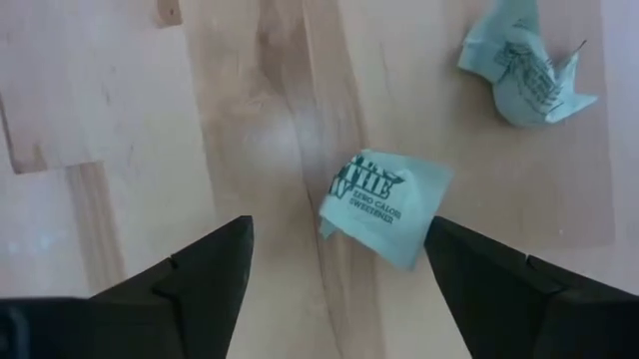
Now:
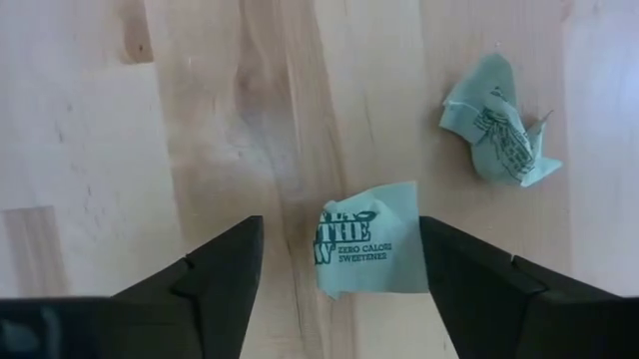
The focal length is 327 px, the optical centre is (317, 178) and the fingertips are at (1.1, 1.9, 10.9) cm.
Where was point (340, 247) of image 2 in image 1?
[357, 191]
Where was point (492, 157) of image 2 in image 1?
[515, 93]
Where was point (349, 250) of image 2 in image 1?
[363, 198]
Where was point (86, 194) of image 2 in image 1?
[129, 148]
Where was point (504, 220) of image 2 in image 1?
[531, 161]
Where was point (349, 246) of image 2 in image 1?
[365, 194]
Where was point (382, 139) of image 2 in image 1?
[400, 86]
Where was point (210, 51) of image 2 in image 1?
[232, 11]
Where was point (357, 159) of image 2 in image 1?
[376, 107]
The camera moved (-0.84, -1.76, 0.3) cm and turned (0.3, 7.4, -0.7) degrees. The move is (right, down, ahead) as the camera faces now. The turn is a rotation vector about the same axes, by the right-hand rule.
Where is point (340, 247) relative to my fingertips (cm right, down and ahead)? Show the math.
In image 1: (357, 191)
Lens distortion: small
With the camera's turn undone = (357, 191) rotated by (-0.3, -7.4, 0.7) degrees = (314, 193)
Disparity in y = 193 − 247 = -54 px
Pixels from centre = 193 − 178 = 15 px
Depth = (focal length × move down − pixels from centre × move ahead) ÷ disparity = (327 × (-1.76) − 15 × 0.3) ÷ (-54) = (-575.52 − 4.5) ÷ (-54) = -580.02 ÷ (-54) = 10.7 cm
Right of the camera = (x − centre x) × depth ÷ focal length = (340 − 317) × 10.7 ÷ 327 = 0.8 cm
Down from the camera = (y − centre y) × depth ÷ focal length = (247 − 178) × 10.7 ÷ 327 = 2.3 cm
From the fingertips = (right, down, depth) − fingertips = (0.8, 2.3, 10.7) − (1.1, 1.9, 10.9) = (-0.3, 0.4, -0.2) cm
Is that point where the fingertips would close? yes
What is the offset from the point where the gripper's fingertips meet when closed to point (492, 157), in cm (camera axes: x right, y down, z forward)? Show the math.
In image 1: (515, 93)
Lens distortion: small
With the camera's turn undone = (515, 93) rotated by (-0.3, -7.4, 0.7) degrees = (462, 102)
Disparity in y = 102 − 157 = -55 px
Pixels from centre = 102 − 178 = -76 px
Depth = (focal length × move down − pixels from centre × move ahead) ÷ disparity = (327 × (-1.76) − (-76) × 0.3) ÷ (-55) = (-575.52 − (-22.8)) ÷ (-55) = -552.72 ÷ (-55) = 10.0 cm
Right of the camera = (x − centre x) × depth ÷ focal length = (492 − 317) × 10.0 ÷ 327 = 5.4 cm
Down from the camera = (y − centre y) × depth ÷ focal length = (157 − 178) × 10.0 ÷ 327 = -0.6 cm
From the fingertips = (right, down, depth) − fingertips = (5.4, -0.6, 10.0) − (1.1, 1.9, 10.9) = (4.3, -2.5, -0.9) cm
Is that point where the fingertips would close? no
